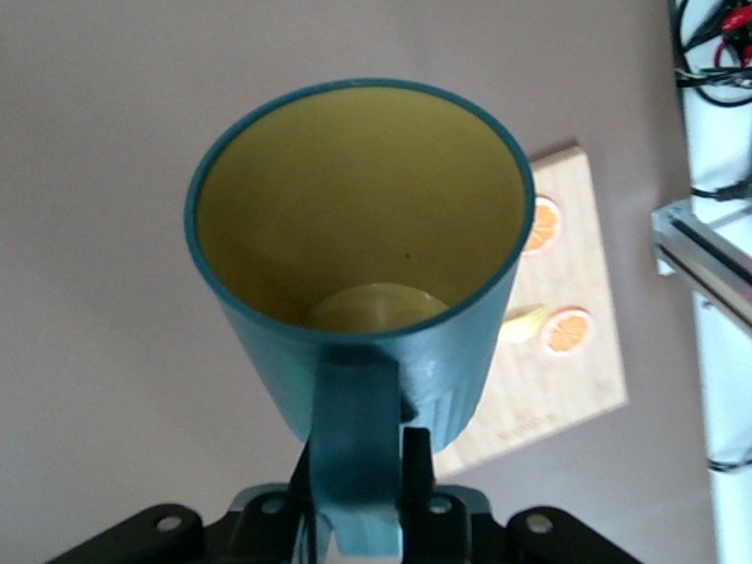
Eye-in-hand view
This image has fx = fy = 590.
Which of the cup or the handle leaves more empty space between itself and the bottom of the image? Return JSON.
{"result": "the cup"}

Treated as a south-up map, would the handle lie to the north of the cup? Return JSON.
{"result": "yes"}

